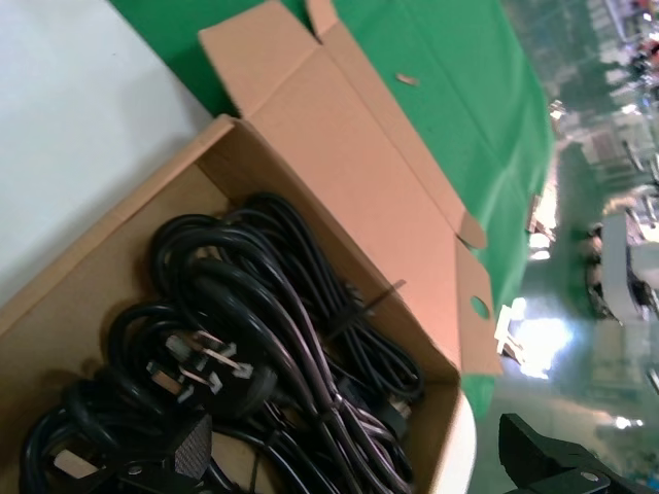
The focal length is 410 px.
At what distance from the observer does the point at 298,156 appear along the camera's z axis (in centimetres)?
23.4

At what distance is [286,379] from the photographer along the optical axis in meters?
0.174

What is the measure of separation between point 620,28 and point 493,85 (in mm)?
6601

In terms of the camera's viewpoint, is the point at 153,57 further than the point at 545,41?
No

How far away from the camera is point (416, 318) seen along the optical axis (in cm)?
27.2

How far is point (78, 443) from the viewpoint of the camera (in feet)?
0.584

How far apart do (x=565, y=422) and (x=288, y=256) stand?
295.3 centimetres

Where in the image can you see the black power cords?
[256,339]

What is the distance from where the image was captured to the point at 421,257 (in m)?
0.322

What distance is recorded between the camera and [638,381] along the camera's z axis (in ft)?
12.034

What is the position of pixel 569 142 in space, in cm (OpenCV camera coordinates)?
(210.8, -94.8, 353.9)

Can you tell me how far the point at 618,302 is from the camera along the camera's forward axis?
2.799 m

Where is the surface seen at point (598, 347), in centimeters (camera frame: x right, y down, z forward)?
(209.4, 76.8, 313.1)

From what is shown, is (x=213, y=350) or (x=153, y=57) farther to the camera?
(x=153, y=57)

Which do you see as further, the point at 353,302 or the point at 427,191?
the point at 427,191

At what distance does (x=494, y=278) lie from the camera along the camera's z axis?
0.481 m

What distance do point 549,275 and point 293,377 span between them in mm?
2933

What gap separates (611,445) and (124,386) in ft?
12.554
